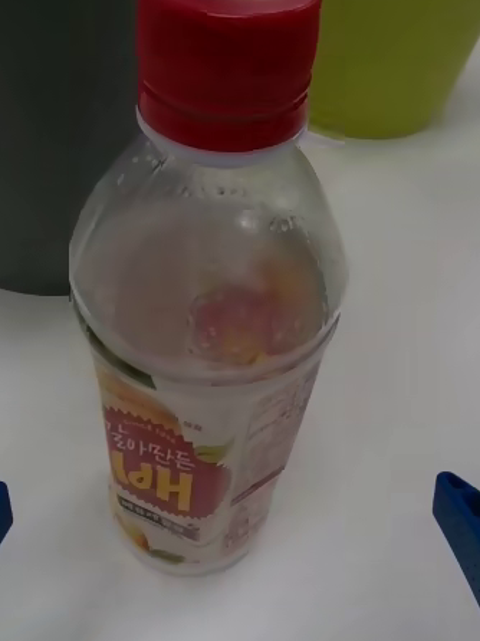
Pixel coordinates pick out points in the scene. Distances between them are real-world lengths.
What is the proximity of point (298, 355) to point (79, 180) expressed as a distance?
0.169 meters

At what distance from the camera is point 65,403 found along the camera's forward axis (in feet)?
0.913

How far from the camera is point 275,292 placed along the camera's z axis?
0.117 metres

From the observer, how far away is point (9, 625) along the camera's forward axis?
213mm

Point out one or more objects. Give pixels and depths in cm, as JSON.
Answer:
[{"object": "bottle", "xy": [209, 291], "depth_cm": 11.3}, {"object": "gray bin", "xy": [45, 59], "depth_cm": 20.8}]

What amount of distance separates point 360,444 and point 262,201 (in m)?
0.195

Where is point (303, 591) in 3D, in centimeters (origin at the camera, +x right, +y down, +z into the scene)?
(2.7, 11.2, 23.1)

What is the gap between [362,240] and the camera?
374mm

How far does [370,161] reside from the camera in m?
0.433

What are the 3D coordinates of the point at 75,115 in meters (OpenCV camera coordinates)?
(-0.067, -0.083, 0.229)

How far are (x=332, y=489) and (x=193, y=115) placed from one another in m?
0.207

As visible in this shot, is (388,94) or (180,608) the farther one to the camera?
(388,94)

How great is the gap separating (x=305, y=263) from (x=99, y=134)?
0.157 meters

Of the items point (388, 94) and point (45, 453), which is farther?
point (388, 94)

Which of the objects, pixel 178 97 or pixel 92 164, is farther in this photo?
pixel 92 164

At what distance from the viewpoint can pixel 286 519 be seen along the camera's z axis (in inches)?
9.86

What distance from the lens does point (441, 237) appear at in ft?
1.252

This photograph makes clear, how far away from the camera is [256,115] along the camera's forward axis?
95 millimetres
